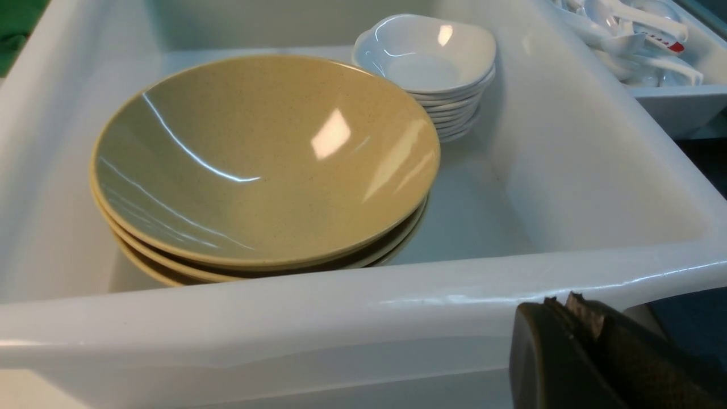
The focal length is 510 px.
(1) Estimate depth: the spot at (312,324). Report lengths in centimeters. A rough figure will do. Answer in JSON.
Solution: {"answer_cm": 21}
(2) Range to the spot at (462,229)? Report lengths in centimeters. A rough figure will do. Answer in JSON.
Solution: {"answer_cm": 45}
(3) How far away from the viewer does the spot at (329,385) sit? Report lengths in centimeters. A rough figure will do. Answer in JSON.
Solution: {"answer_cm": 33}
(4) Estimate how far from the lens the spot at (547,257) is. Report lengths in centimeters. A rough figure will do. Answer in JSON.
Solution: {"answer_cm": 24}
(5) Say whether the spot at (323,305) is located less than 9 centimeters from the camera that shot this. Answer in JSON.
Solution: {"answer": false}
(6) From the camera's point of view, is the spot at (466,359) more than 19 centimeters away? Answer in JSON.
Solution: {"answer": true}
